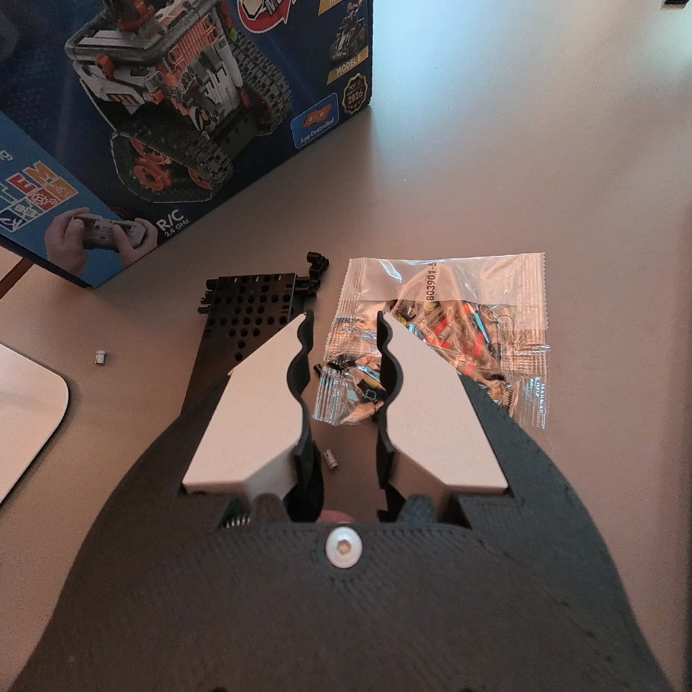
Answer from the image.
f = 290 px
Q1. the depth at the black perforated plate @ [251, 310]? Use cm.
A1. 19.1 cm

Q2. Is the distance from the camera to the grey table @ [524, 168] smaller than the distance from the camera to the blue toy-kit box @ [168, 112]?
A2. no

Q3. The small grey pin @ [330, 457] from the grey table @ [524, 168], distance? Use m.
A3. 0.260 m

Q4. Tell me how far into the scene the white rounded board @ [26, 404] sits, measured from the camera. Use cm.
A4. 20.8 cm

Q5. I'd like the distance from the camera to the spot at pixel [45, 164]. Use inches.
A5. 6.9 in

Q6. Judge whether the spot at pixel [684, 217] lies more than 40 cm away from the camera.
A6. no

